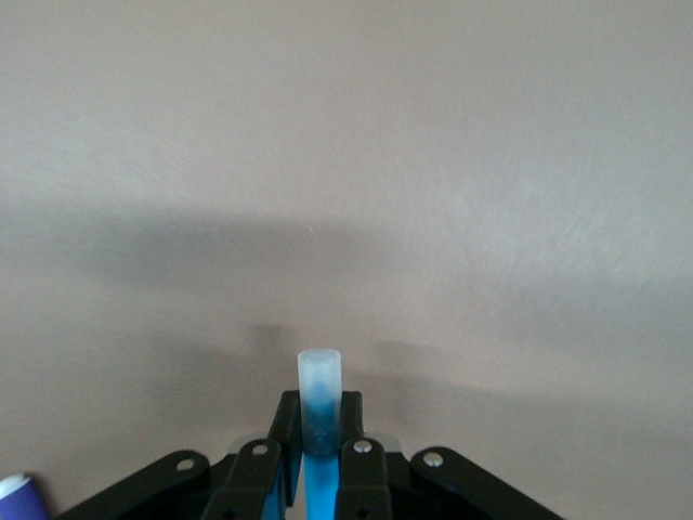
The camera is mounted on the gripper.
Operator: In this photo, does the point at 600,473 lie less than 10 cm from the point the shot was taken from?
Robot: no
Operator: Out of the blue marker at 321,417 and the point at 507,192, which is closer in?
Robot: the blue marker at 321,417
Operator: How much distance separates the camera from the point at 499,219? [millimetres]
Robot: about 198 mm
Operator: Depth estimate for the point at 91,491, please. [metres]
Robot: about 0.215 m
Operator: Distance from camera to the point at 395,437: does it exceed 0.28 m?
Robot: no
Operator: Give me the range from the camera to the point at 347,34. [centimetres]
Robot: about 19.6 cm
